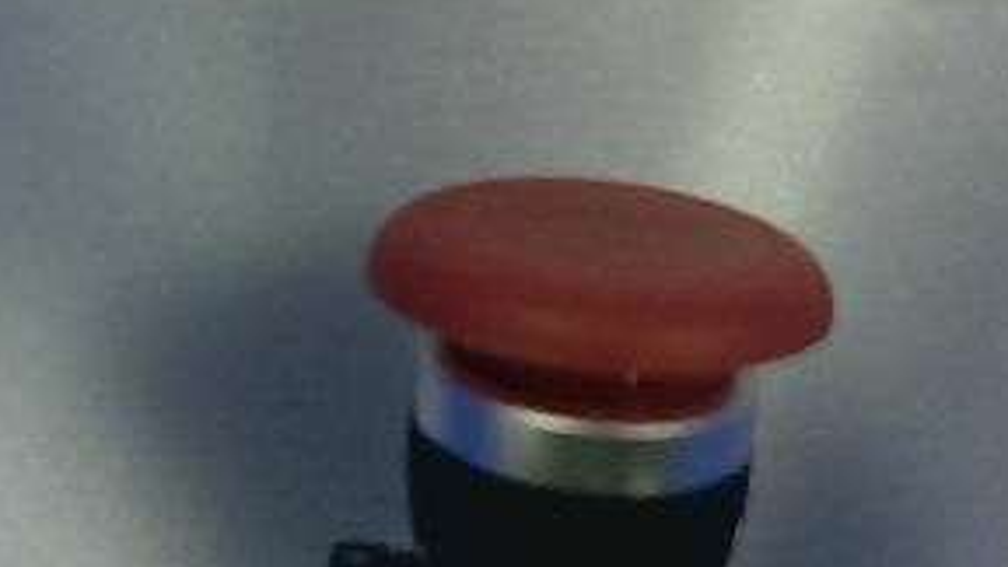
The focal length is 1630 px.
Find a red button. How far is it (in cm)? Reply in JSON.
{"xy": [596, 285], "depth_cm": 13.9}
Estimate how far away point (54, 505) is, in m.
0.180
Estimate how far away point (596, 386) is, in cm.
13.9
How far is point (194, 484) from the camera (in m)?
0.179
